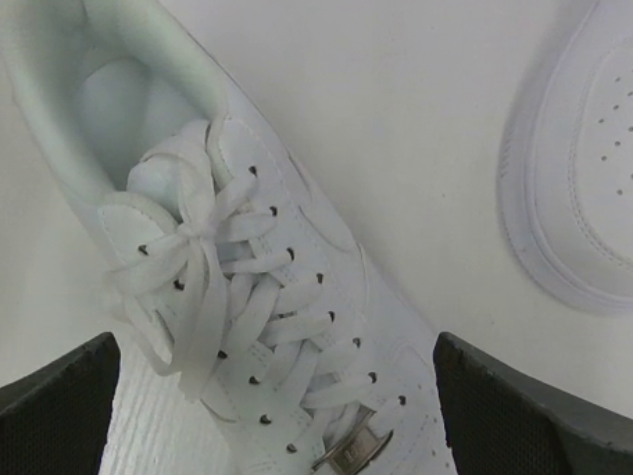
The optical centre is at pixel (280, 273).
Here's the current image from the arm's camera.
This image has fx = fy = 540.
1. what's the x/y/z offset of the white sneaker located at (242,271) from the fingertips in cm? camera axes: x right, y down, z forward
(-0.9, -2.1, 0.9)
